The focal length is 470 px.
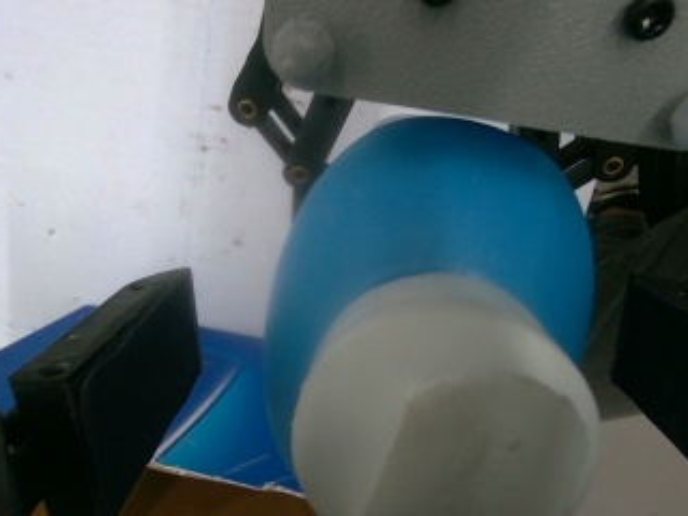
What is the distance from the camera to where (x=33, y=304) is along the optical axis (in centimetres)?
41.1

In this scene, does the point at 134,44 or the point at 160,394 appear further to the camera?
the point at 134,44

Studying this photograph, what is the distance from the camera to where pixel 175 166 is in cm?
36.6

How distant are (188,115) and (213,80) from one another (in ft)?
0.107

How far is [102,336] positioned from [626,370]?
11.1cm

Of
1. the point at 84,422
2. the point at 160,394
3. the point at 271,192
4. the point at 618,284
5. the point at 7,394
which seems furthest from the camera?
the point at 618,284

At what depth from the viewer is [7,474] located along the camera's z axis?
64 millimetres

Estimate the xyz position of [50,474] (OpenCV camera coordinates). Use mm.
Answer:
(-47, 35, 76)

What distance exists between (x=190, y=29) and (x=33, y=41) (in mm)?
120

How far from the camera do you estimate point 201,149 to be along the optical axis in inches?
14.21

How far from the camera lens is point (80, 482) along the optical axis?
0.076 metres

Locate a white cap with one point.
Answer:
(439, 424)

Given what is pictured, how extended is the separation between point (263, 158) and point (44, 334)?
0.206m

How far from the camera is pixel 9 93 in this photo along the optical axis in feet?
1.187

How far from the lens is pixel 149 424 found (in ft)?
0.311

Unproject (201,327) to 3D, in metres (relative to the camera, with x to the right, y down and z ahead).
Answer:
(-0.121, 0.059, 0.400)

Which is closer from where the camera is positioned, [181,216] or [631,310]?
[631,310]

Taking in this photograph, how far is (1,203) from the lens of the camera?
0.387 metres
